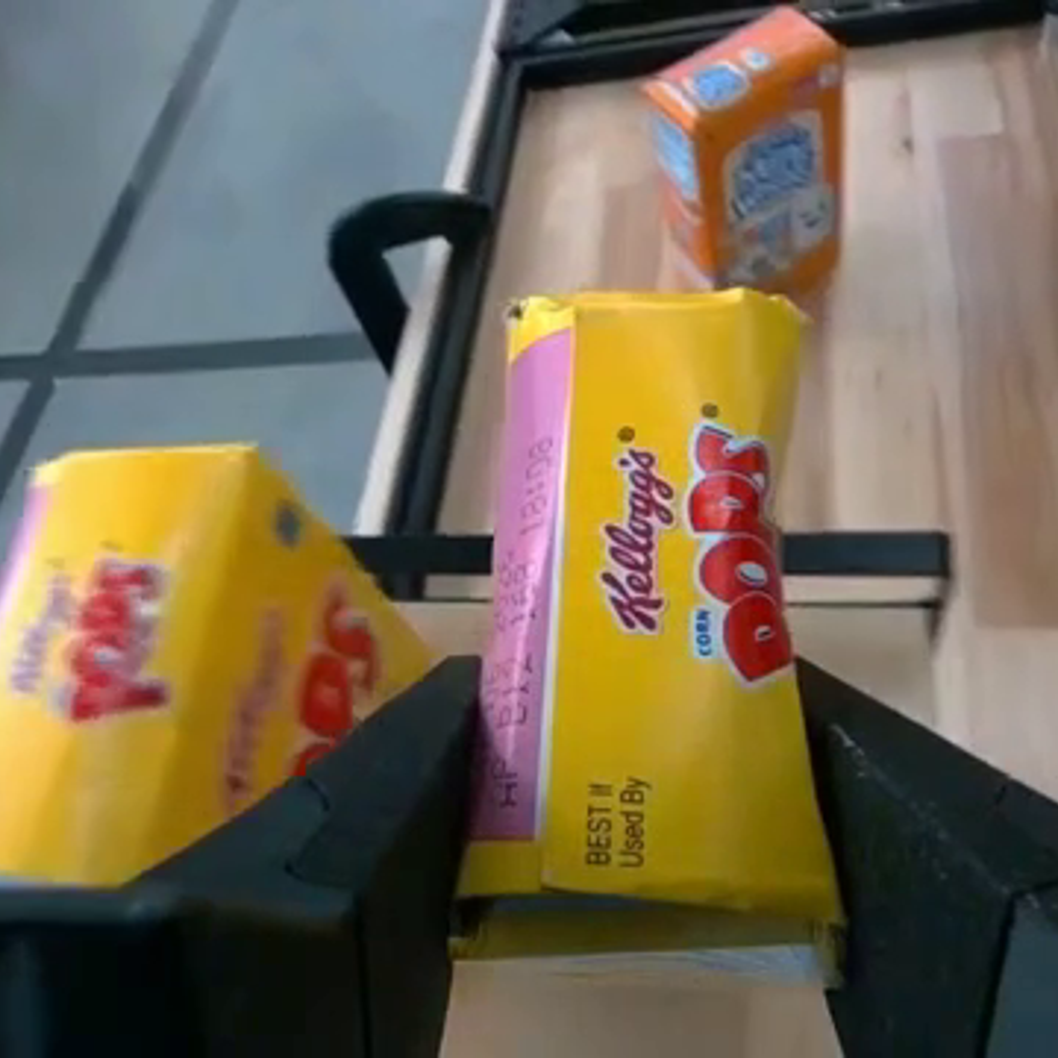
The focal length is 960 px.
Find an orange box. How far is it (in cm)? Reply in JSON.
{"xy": [747, 101], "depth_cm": 38.7}
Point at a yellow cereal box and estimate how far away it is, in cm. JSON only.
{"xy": [198, 642], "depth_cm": 13.4}
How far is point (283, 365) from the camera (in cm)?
184.5
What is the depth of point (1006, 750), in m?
0.353
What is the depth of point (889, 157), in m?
0.518
